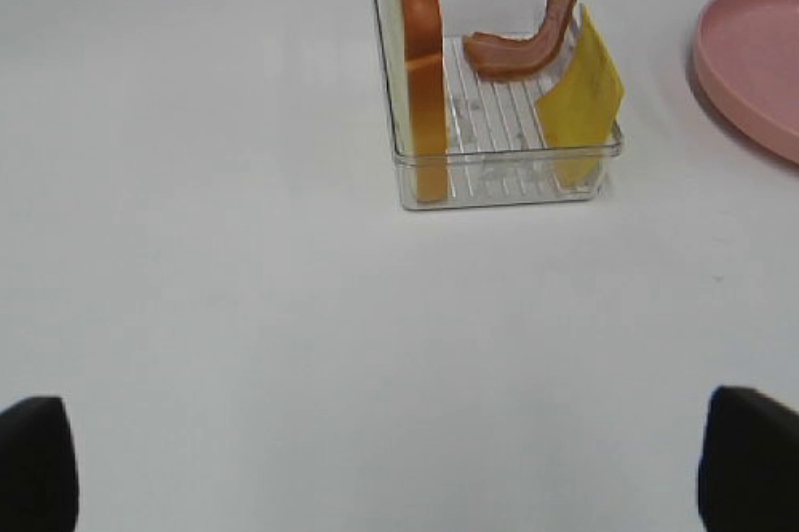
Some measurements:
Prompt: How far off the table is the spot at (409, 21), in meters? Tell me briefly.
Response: Its height is 0.118 meters.

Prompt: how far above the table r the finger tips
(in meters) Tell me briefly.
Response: The tips are 0.247 meters up.

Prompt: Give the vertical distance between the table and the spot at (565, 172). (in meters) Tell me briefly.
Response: Its height is 0.021 meters.

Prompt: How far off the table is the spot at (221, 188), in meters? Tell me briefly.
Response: It's 0.000 meters up.

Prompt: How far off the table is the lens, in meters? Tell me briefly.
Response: The camera is at 0.360 meters.

